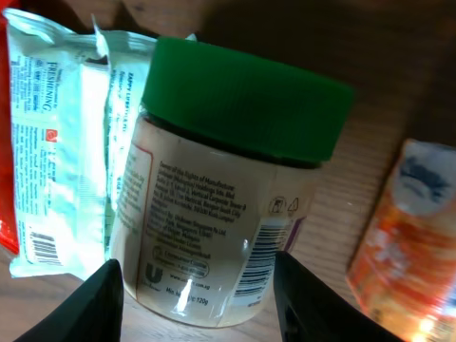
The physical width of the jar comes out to 5.9 centimeters.
